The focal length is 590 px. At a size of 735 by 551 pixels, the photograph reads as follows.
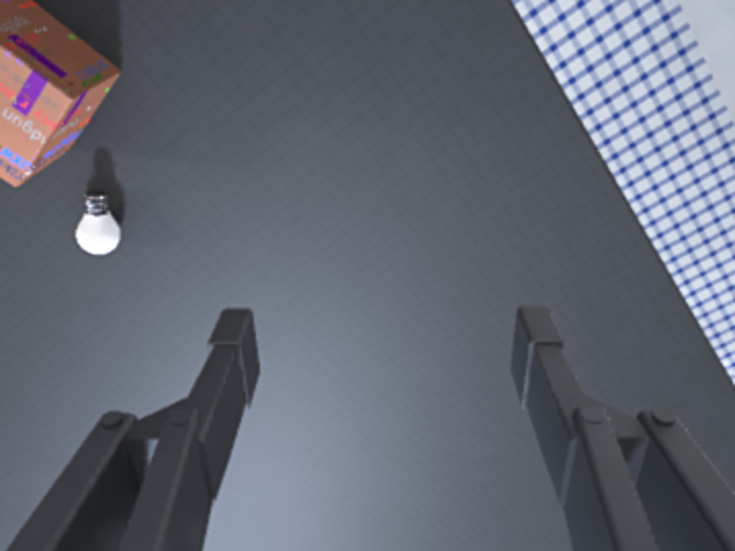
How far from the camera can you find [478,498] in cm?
48.3

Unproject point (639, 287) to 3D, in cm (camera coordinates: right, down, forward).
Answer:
(17.4, 0.8, 37.5)

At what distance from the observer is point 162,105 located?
0.323 m

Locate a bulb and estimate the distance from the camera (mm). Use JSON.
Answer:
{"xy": [97, 224], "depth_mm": 341}

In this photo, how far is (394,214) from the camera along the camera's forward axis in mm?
353

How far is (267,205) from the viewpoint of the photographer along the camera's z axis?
35.2 centimetres

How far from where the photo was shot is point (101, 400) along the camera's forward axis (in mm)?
437

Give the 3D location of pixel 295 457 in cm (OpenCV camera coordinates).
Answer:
(-5.6, 14.2, 46.3)

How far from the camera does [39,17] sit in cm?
29.1

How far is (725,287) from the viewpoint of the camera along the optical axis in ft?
4.104

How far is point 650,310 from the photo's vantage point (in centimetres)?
38.3
